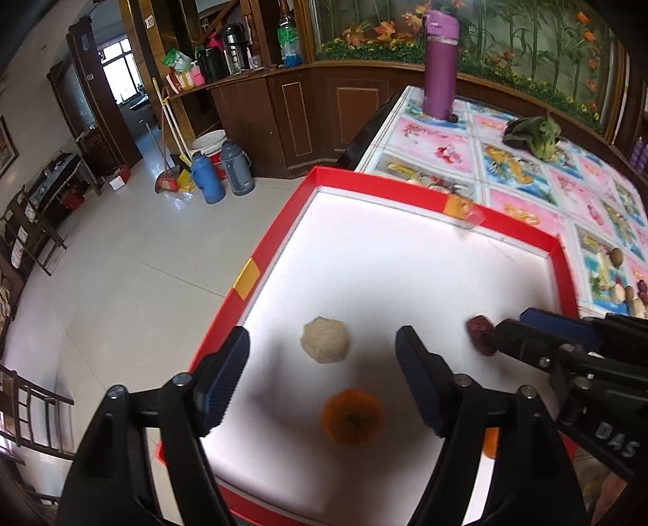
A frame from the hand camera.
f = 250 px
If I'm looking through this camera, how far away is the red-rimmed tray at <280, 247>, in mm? 184 mm
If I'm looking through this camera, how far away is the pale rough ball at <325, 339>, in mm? 131 mm
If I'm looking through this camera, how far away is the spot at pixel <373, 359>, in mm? 140 mm
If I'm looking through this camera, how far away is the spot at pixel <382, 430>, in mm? 114 mm
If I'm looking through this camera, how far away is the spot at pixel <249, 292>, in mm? 159 mm
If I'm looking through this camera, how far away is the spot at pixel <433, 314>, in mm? 153 mm
